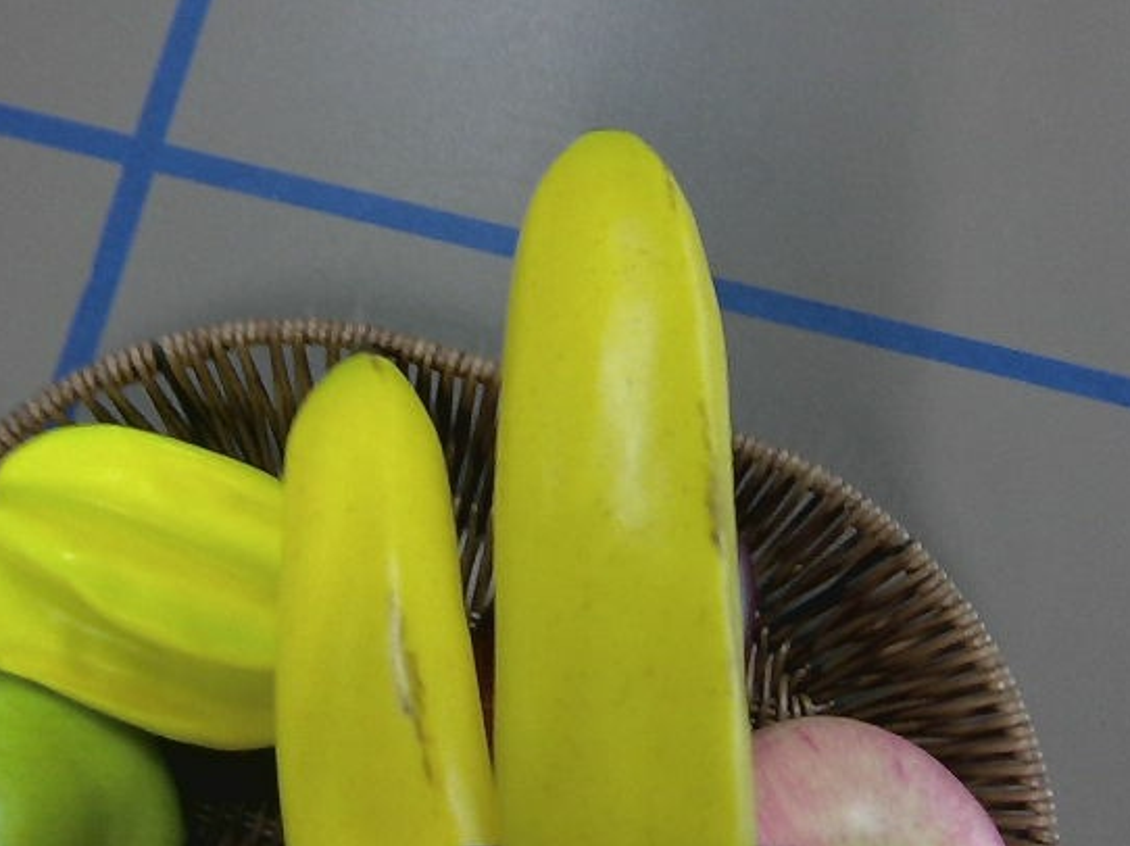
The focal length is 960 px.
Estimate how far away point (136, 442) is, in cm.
22.9
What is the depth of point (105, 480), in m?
0.223
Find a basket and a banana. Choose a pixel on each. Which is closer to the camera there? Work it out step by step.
Basket: pixel (864, 632), depth ≈ 26.6 cm
Banana: pixel (622, 726), depth ≈ 11.4 cm
Depths: 11.4 < 26.6
Closer: banana
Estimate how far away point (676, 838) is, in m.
0.111
